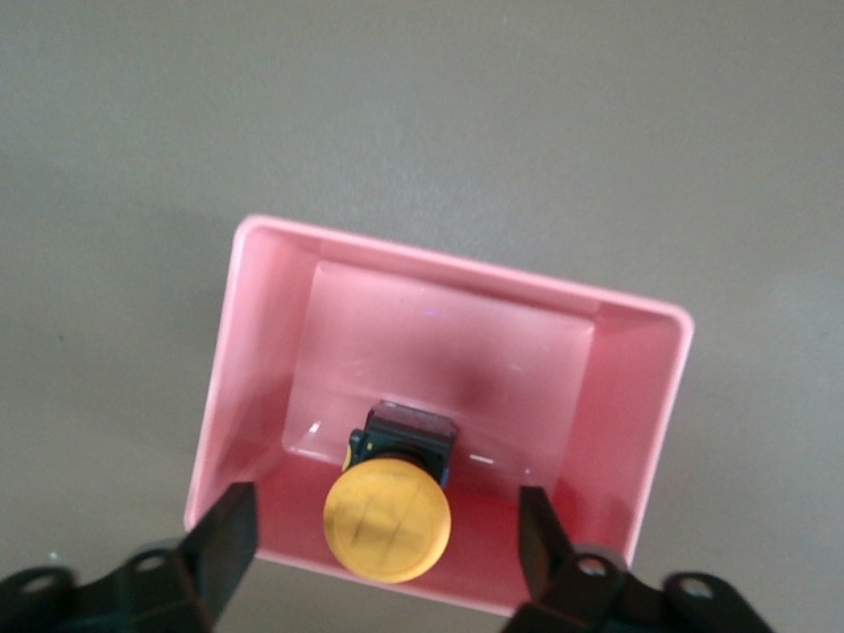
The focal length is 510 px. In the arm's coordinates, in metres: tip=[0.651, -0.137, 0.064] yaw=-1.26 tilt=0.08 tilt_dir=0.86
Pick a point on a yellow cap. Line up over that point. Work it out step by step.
Yellow cap: at (385, 514)
Where the gripper would land: (391, 504)
Error right in the picture ≈ -0.001 m
Error up in the picture ≈ 0.001 m
Picture right, in the arm's axes = (cos(yaw), sin(yaw)) = (cos(-1.26), sin(-1.26)) = (0.306, -0.952)
Picture up, in the arm's axes = (-sin(yaw), cos(yaw)) = (0.952, 0.306)
Move = error right × picture right + error up × picture up = -0.001 × (0.306, -0.952) + 0.001 × (0.952, 0.306) = (0.001, 0.001) m
Goal = tip + move = (0.651, -0.137) + (0.001, 0.001) = (0.652, -0.136) m
Length of the move = √(0.001² + 0.001²) = 0.001 m
Already lined up (within 0.02 m)? 0.001 < 0.02, so yes
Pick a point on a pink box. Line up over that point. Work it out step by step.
Pink box: at (555, 375)
Where the gripper would land: (391, 504)
Error right in the picture ≈ 0.066 m
Error up in the picture ≈ 0.030 m
Picture right, in the arm's axes = (cos(yaw), sin(yaw)) = (cos(-1.26), sin(-1.26)) = (0.306, -0.952)
Picture up, in the arm's axes = (-sin(yaw), cos(yaw)) = (0.952, 0.306)
Move = error right × picture right + error up × picture up = 0.066 × (0.306, -0.952) + 0.030 × (0.952, 0.306) = (0.049, -0.054) m
Goal = tip + move = (0.651, -0.137) + (0.049, -0.054) = (0.700, -0.191) m
Length of the move = √(0.049² + (-0.054)²) = 0.073 m
Already lined up (within 0.02 m)? 0.073 ≥ 0.02, so no
